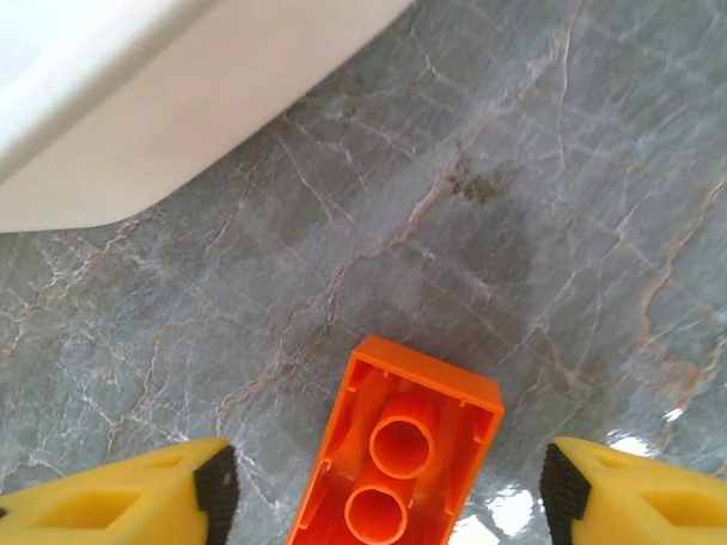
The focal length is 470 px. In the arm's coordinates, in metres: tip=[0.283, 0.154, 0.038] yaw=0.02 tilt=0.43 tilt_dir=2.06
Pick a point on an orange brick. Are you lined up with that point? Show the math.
Orange brick: at (401, 472)
Where the gripper would land: (391, 453)
Error right in the picture ≈ 0.002 m
Error up in the picture ≈ -0.003 m
Picture right, in the arm's axes = (cos(yaw), sin(yaw)) = (cos(0.02), sin(0.02)) = (1.000, 0.020)
Picture up, in the arm's axes = (-sin(yaw), cos(yaw)) = (-0.020, 1.000)
Move = error right × picture right + error up × picture up = 0.002 × (1.000, 0.020) + (-0.003) × (-0.020, 1.000) = (0.002, -0.003) m
Goal = tip + move = (0.283, 0.154) + (0.002, -0.003) = (0.285, 0.151) m
Distance to move = √(0.002² + (-0.003)²) = 0.004 m
Lined up (within 0.02 m)? 0.004 < 0.02, so yes
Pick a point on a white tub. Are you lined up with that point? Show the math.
White tub: at (156, 85)
Where the gripper would land: (391, 453)
Error right in the picture ≈ -0.026 m
Error up in the picture ≈ 0.064 m
Picture right, in the arm's axes = (cos(yaw), sin(yaw)) = (cos(0.02), sin(0.02)) = (1.000, 0.020)
Picture up, in the arm's axes = (-sin(yaw), cos(yaw)) = (-0.020, 1.000)
Move = error right × picture right + error up × picture up = -0.026 × (1.000, 0.020) + 0.064 × (-0.020, 1.000) = (-0.027, 0.063) m
Goal = tip + move = (0.283, 0.154) + (-0.027, 0.063) = (0.256, 0.217) m
Distance to move = √((-0.027)² + 0.063²) = 0.069 m
Lined up (within 0.02 m)? 0.069 ≥ 0.02, so no
